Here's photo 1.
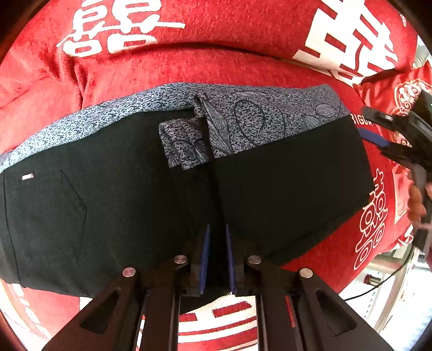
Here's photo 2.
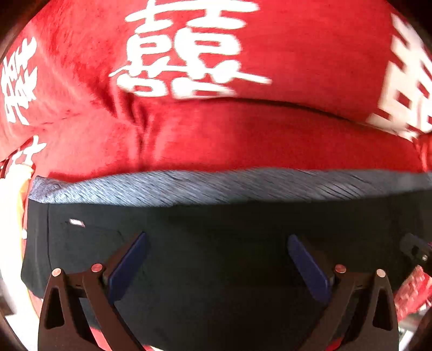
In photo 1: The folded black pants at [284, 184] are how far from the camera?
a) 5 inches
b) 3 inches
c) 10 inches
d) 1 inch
a
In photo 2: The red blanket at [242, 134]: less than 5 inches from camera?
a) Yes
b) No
b
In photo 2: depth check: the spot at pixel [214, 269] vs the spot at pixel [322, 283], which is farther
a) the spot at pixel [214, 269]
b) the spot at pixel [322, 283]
a
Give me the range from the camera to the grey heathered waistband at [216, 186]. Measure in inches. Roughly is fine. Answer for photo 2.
5 inches.
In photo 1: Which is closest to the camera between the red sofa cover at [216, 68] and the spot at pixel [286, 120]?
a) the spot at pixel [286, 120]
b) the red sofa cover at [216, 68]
a
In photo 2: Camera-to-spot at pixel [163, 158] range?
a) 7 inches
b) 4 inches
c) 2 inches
a
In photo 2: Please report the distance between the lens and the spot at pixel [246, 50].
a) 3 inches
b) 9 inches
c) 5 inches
c
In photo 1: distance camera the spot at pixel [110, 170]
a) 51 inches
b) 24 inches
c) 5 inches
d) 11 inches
c
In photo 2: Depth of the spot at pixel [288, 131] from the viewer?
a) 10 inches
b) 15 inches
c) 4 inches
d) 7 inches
d
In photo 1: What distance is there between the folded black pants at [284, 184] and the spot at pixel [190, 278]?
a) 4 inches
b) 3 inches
a
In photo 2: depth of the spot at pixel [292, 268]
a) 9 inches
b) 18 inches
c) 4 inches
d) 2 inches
c
